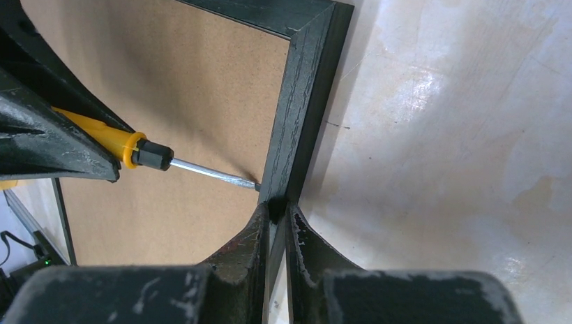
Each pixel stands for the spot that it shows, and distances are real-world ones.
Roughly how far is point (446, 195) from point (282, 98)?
7.4cm

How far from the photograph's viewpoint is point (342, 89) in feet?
0.401

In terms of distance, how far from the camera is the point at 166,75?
0.178 meters

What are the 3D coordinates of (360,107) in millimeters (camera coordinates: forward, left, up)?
(120, -30, 22)

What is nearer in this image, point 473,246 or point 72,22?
point 473,246

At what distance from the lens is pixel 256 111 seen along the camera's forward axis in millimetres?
142

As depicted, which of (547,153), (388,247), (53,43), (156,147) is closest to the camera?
(547,153)

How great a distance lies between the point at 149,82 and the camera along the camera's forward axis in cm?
19.2

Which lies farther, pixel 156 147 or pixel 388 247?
pixel 156 147

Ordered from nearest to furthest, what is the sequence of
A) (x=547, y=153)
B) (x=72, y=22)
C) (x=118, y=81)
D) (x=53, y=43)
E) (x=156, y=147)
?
1. (x=547, y=153)
2. (x=156, y=147)
3. (x=118, y=81)
4. (x=72, y=22)
5. (x=53, y=43)

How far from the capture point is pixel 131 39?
0.192 meters

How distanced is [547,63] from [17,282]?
29.34 inches

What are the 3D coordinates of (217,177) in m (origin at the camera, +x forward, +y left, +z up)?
(0.163, 0.037, -0.008)

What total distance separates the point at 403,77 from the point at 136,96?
0.579 feet

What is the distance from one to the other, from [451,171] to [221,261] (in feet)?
0.274

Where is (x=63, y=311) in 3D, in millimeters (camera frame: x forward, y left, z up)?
(31, 23, -15)

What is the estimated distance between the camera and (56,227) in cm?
51.5

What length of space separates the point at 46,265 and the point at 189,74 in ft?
2.006

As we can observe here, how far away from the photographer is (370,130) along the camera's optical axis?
0.120 meters

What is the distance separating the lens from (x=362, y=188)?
0.425 feet

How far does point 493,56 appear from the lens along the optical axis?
0.089m

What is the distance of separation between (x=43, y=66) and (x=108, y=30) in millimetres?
69

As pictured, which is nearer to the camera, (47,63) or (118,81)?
(47,63)
